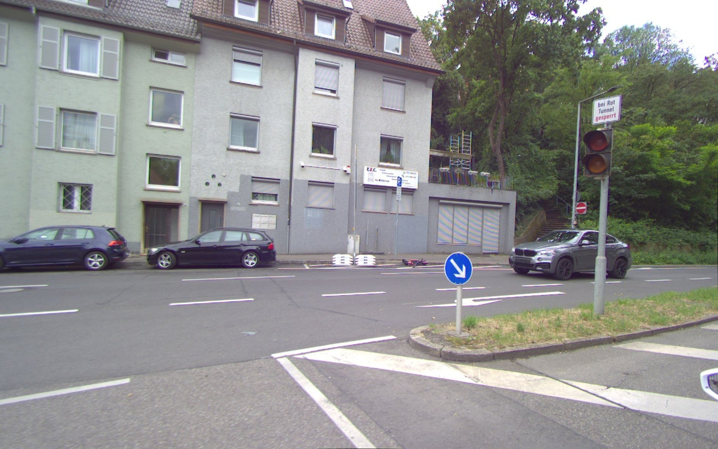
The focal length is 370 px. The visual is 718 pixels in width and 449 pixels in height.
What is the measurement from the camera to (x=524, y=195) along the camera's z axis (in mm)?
26876

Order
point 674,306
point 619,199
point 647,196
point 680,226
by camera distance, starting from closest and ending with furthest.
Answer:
point 674,306 < point 619,199 < point 647,196 < point 680,226

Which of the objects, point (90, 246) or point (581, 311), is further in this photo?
point (90, 246)

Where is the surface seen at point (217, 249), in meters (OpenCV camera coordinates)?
(-5.11, 0.76, 13.05)

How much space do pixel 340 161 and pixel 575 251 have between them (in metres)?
11.1

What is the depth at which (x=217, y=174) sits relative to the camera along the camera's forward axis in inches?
670

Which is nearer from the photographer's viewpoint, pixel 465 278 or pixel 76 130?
pixel 465 278

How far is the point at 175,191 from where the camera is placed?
54.0 ft

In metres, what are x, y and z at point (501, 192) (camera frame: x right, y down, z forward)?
(8.53, -2.01, 22.53)

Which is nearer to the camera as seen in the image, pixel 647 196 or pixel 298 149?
pixel 298 149

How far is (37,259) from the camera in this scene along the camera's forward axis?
11494 millimetres

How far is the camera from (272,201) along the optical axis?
711 inches

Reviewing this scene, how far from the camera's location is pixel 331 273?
11391 millimetres

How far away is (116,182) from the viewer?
51.3 feet

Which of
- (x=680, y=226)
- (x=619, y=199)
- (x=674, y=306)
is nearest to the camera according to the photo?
(x=674, y=306)

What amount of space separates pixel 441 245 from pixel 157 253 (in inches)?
575

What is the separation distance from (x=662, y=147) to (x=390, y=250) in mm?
23592

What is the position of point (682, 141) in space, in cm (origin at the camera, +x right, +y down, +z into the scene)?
(2503, -644, 2873)

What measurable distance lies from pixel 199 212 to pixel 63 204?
198 inches

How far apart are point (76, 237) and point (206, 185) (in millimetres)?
5791

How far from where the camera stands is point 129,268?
1213 cm

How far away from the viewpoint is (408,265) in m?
14.7

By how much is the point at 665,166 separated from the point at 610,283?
17.5 m
